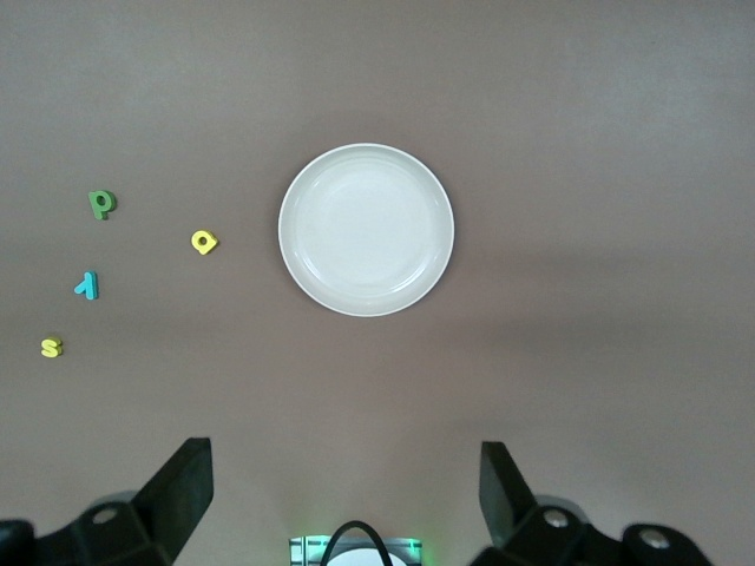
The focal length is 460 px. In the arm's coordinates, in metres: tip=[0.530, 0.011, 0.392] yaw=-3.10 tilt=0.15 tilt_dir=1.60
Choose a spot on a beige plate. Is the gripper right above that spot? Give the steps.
Beige plate: pixel (366, 229)
Where the gripper would land: (368, 247)
Offset right in the picture ~ -0.002 m
Offset up in the picture ~ 0.021 m
Picture right, in the arm's axes = (cos(yaw), sin(yaw)) = (cos(-3.10), sin(-3.10)) = (-0.999, -0.042)
Picture up, in the arm's axes = (-sin(yaw), cos(yaw)) = (0.042, -0.999)
Move = offset right * picture right + offset up * picture up = -0.002 * (-0.999, -0.042) + 0.021 * (0.042, -0.999) = (0.003, -0.021) m
Goal = tip + move = (0.530, 0.011) + (0.003, -0.021) = (0.533, -0.010) m
Distance to move = sqrt(0.003**2 + (-0.021)**2) = 0.021 m
Lined up (within 0.02 m)? 0.021 >= 0.02, so no
